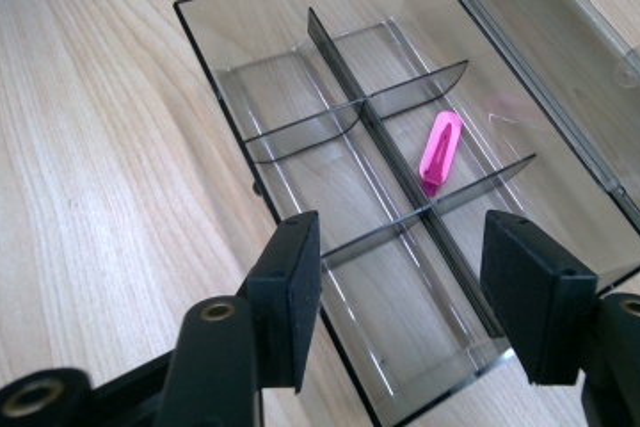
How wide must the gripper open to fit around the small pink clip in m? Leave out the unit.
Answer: 0.014
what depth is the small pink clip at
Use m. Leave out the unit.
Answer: 0.196
